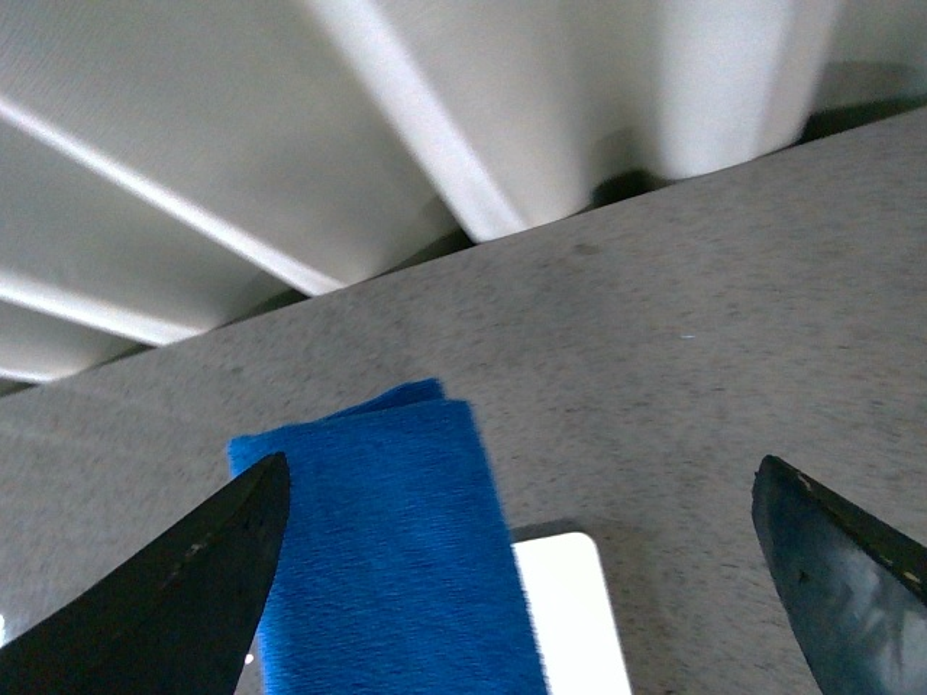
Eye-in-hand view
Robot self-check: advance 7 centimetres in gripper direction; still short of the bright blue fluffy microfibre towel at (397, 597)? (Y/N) N.
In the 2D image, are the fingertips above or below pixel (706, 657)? Above.
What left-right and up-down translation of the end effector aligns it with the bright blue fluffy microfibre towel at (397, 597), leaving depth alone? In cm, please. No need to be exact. 3 centimetres to the left and 10 centimetres down.
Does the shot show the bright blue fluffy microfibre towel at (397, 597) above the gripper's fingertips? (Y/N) N.
